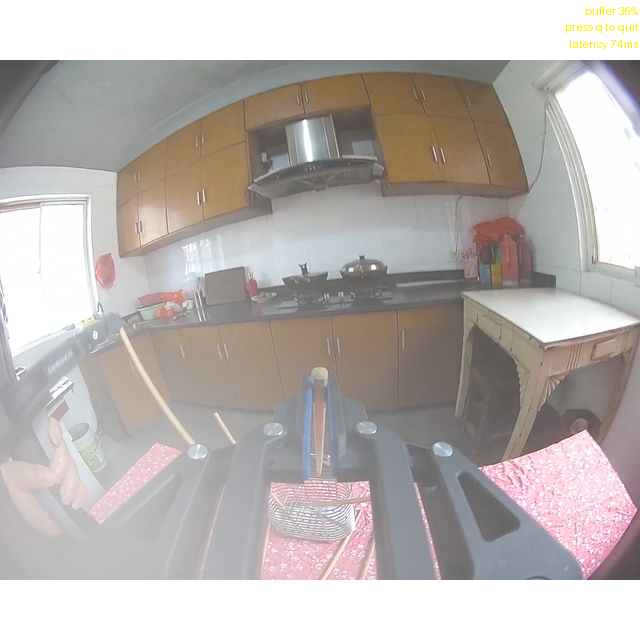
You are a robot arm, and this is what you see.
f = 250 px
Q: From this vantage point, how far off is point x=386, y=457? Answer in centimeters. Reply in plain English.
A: That's 6 cm.
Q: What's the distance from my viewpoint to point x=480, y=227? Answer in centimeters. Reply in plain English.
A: 149 cm, roughly.
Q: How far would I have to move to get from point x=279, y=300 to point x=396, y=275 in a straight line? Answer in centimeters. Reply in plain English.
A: About 89 cm, straight-line.
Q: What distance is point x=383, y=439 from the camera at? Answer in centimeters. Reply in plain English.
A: Point x=383, y=439 sits about 7 cm away.
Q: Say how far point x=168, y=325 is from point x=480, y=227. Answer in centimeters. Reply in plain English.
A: 250 cm or so.
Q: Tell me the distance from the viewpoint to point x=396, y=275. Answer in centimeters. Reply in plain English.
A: 178 cm or so.
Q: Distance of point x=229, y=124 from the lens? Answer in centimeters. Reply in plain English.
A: Close to 131 cm.
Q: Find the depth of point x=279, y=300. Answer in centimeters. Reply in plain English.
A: 179 cm from the camera.
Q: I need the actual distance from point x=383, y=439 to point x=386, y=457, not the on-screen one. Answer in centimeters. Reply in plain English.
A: I get 1 cm.
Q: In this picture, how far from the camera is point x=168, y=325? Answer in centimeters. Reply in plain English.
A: About 163 cm.
